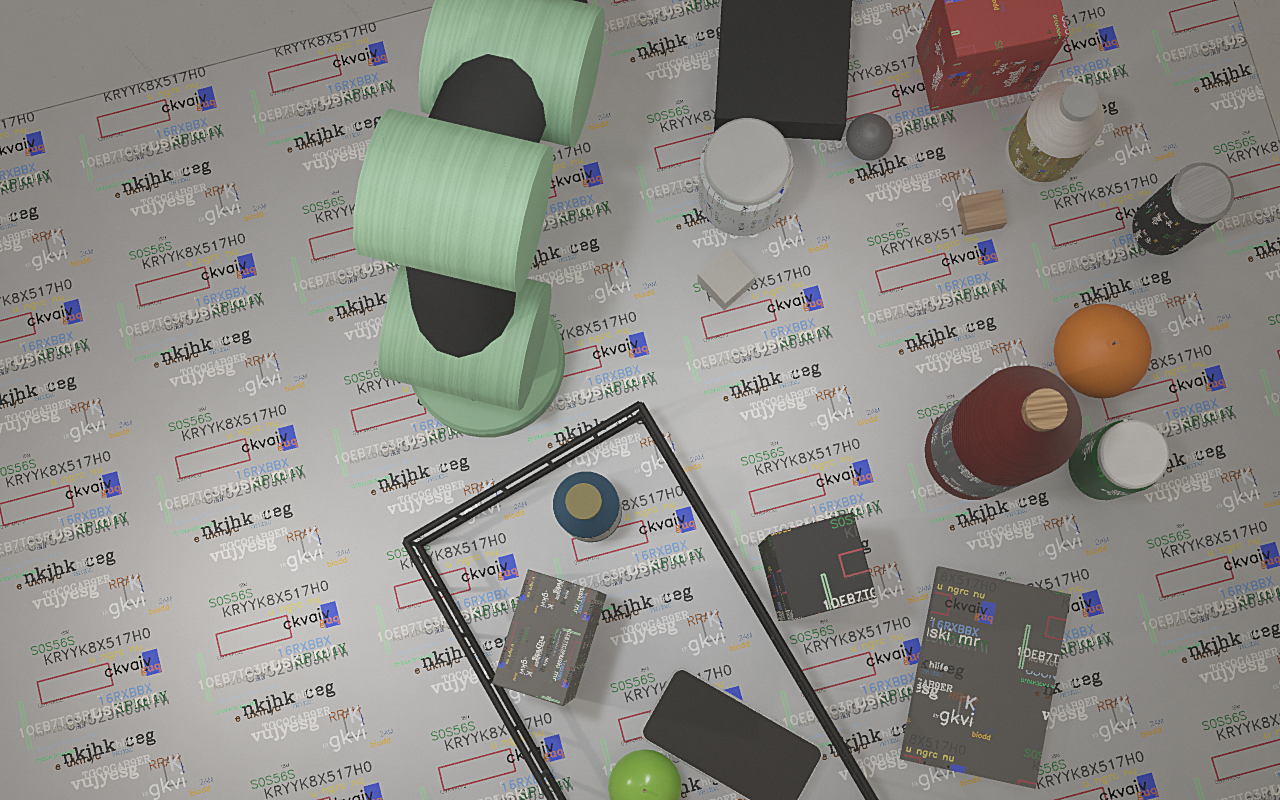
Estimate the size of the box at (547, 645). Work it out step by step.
Real span ≈ 9.5 cm
Opposite edges: (532, 695), (567, 581)
Span in pixels = √((567 − 532)² + (695 − 581)²) = 119 px
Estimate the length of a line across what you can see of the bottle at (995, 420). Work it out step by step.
Real span ≈ 8.3 cm
Opposite edges: (978, 385), (1026, 482)
Span in pixels = √((1026 − 978)² + (482 − 385)²) = 108 px
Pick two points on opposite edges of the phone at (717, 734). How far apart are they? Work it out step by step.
Real span ≈ 15.1 cm
Opposite edges: (657, 700), (806, 786)
Span in pixels = √((806 − 657)² + (786 − 700)²) = 172 px
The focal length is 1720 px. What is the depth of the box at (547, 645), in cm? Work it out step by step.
Distance from the camera = focal length × real span ÷ span in pixels = 1720 × 9.5 ÷ 119 = 137.3 cm
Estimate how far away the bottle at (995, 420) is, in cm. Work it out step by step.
Distance from the camera = focal length × real span ÷ span in pixels = 1720 × 8.3 ÷ 108 = 132.2 cm
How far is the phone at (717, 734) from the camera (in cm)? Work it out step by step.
Distance from the camera = focal length × real span ÷ span in pixels = 1720 × 15.1 ÷ 172 = 151.0 cm
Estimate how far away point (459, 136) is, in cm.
119.4
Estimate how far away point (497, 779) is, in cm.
152.8
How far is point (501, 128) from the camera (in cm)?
122.0
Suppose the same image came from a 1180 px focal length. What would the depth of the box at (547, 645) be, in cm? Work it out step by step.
Distance from the camera = focal length × real span ÷ span in pixels = 1180 × 9.5 ÷ 119 = 94.2 cm
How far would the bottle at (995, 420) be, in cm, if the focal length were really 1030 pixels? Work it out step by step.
Distance from the camera = focal length × real span ÷ span in pixels = 1030 × 8.3 ÷ 108 = 79.2 cm
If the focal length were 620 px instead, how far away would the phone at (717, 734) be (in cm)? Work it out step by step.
Distance from the camera = focal length × real span ÷ span in pixels = 620 × 15.1 ÷ 172 = 54.4 cm
